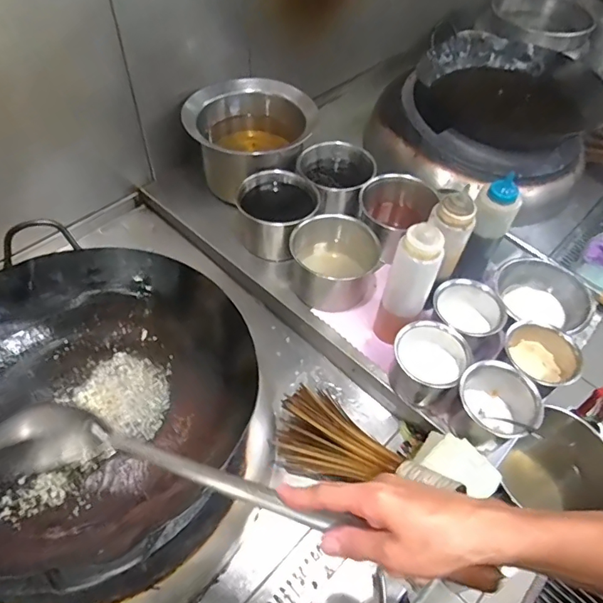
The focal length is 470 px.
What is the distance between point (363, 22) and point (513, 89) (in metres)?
0.558

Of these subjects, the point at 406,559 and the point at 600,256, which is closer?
the point at 406,559

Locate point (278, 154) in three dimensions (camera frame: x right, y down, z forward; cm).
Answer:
(-4.7, -29.9, 96.5)

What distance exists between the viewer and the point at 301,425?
73.5 centimetres

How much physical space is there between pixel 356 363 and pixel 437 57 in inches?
33.06

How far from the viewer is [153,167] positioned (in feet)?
3.394

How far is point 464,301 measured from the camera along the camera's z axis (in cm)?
83.5

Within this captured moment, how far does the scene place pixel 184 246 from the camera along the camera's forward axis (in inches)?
39.84

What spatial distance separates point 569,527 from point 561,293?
614mm

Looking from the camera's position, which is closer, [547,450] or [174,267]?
[174,267]

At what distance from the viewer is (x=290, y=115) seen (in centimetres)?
103.0

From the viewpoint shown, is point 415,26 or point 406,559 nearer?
point 406,559

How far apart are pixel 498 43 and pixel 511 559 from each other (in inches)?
50.12

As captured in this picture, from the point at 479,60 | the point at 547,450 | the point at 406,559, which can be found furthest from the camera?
the point at 479,60

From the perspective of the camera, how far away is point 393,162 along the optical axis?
1133 mm

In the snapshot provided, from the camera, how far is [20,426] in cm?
47.0

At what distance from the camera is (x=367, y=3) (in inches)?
57.76

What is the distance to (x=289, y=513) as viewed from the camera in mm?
424

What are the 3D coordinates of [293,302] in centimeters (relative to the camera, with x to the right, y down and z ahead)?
(-1.5, 0.2, 87.4)

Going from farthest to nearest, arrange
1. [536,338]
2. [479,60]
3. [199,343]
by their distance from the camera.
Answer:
[479,60]
[536,338]
[199,343]

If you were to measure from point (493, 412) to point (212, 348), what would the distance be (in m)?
0.449

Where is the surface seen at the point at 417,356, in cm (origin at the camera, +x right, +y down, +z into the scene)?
(19.4, 9.2, 78.7)

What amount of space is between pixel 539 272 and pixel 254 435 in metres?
0.604
